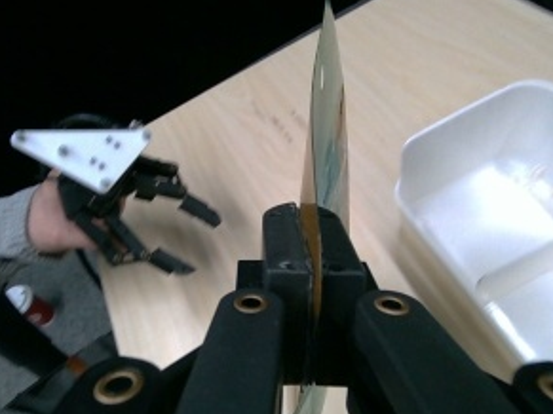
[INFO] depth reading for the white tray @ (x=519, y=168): 38.8 cm
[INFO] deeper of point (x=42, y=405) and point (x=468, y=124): point (x=42, y=405)
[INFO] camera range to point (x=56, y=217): 35.0 cm
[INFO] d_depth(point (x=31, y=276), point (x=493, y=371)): 95.5 cm
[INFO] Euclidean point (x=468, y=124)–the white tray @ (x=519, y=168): 8.1 cm
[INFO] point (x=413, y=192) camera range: 38.4 cm
